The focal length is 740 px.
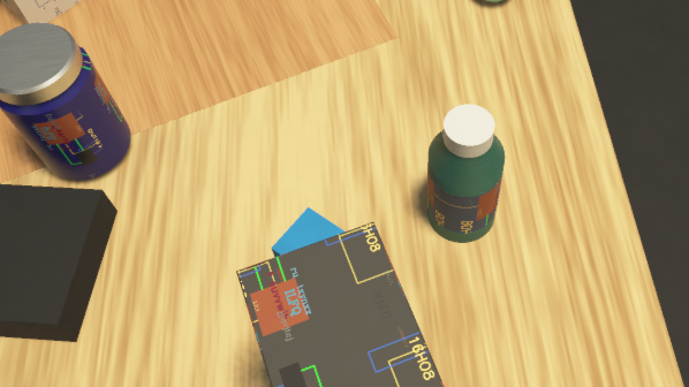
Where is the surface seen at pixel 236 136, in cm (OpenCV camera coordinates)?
(-8.2, -4.4, 57.7)

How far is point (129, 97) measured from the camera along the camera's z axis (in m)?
0.605

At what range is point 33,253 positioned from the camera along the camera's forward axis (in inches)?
19.83

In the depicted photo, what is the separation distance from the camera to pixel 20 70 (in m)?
0.486

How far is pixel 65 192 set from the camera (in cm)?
52.6

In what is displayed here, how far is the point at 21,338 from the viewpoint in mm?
507

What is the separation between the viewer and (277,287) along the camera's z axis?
330 millimetres

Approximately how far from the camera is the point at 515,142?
1.809 ft

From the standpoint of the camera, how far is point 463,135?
430 millimetres

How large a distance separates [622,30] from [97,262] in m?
1.238

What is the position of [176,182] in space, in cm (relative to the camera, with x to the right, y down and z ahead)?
(-12.3, -0.8, 56.0)
